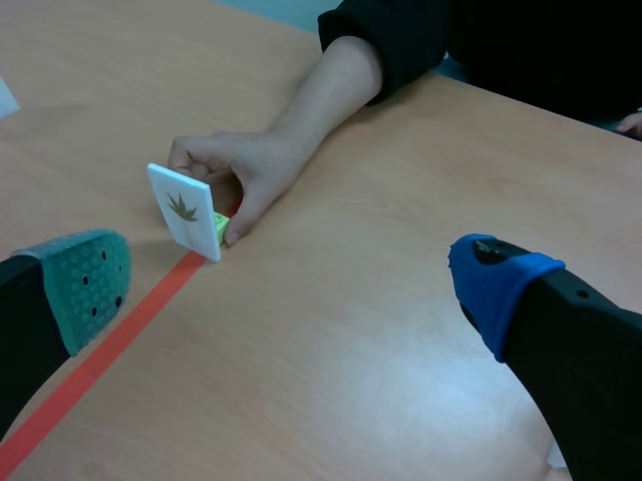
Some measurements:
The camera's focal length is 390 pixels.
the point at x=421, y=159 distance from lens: 47.2 cm
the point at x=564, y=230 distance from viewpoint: 42.1 cm
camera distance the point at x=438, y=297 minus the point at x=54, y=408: 7.9 cm
